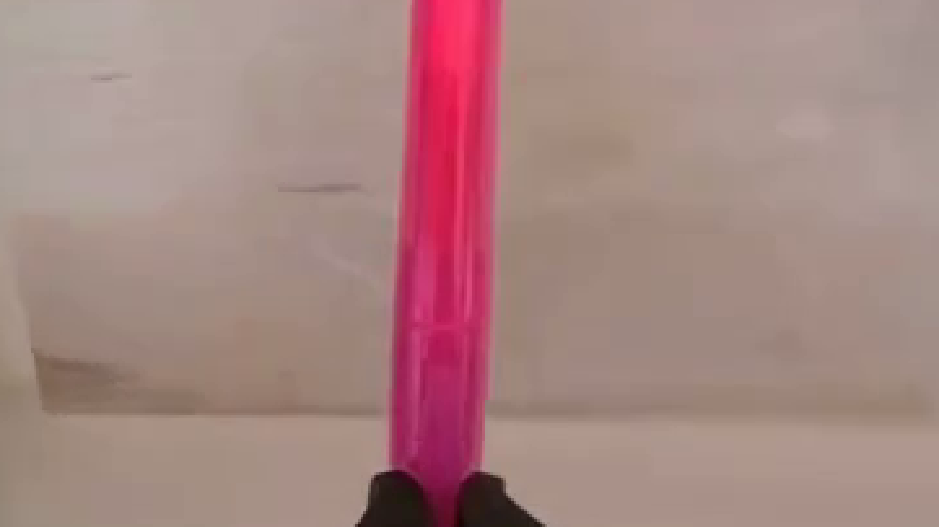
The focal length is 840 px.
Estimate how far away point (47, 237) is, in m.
0.180
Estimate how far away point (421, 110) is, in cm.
10.1
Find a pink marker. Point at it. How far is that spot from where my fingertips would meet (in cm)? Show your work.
Where the fingertips would meet: at (445, 524), depth ≈ 11.0 cm
Pink marker: at (444, 260), depth ≈ 10.2 cm
Forward = object depth - fingertip depth = 10.2 - 11.0 = -0.8 cm
Right of the fingertips ≈ -0.1 cm
Down from the fingertips ≈ -3.3 cm
Distance = sqrt(forward^2 + right^2 + down^2) = sqrt((-0.8)^2 + (-0.1)^2 + (-3.3)^2) = 3.4 cm
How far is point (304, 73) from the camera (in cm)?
16.2
